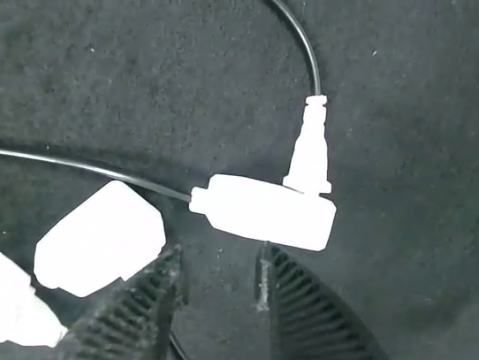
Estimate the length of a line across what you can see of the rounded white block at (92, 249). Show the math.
True size ≈ 5.8 cm
Edges: (46, 287), (151, 204)
Size in pixels = sqrt((151 - 46)^2 + (287 - 204)^2) = 134 px
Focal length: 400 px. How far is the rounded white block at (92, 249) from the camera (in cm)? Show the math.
Distance from the camera = focal length * true size / size in pixels = 400 * 5.8 / 134 = 17.3 cm
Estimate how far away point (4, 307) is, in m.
0.167
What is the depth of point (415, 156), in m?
0.181
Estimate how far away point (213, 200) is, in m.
0.162
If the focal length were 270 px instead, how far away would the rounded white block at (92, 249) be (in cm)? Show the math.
Distance from the camera = focal length * true size / size in pixels = 270 * 5.8 / 134 = 11.7 cm
